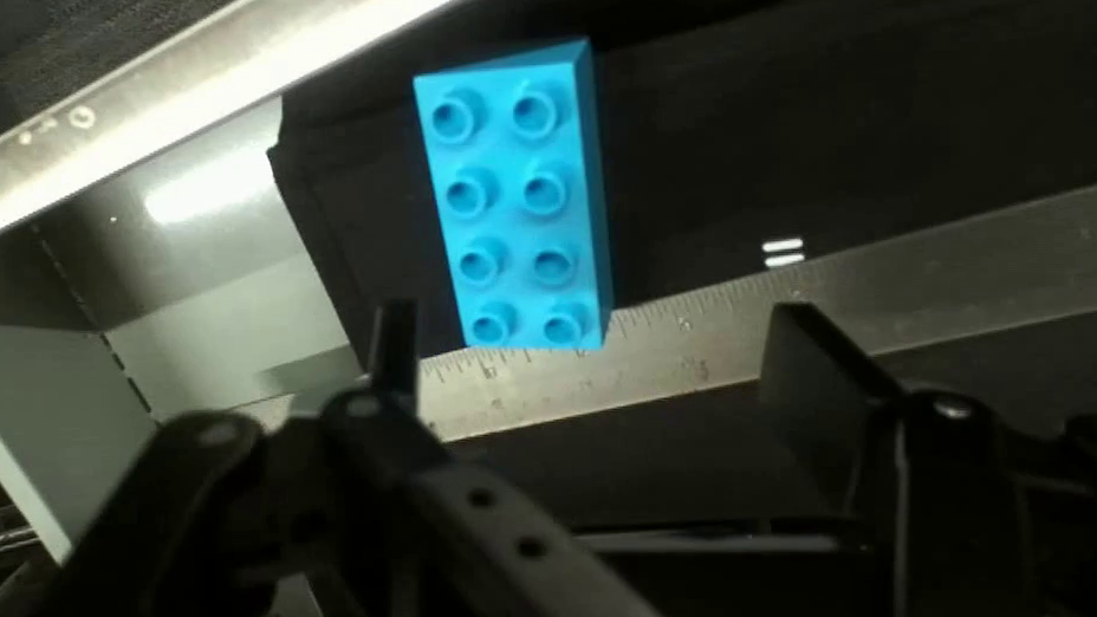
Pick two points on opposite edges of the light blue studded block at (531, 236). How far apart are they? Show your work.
Real size ≈ 6.1 cm
Endpoints: (500, 58), (551, 347)
Size in pixels = sqrt((551 - 500)^2 + (347 - 58)^2) = 293 px
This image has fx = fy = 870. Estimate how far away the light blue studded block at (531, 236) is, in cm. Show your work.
Distance = focal length * real size / size in pixels = 870 * 6.1 / 293 = 18.1 cm
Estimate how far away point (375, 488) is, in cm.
10.3
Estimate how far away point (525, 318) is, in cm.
18.8
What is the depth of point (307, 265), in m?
0.260
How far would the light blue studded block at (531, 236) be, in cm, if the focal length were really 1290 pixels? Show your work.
Distance = focal length * real size / size in pixels = 1290 * 6.1 / 293 = 26.9 cm
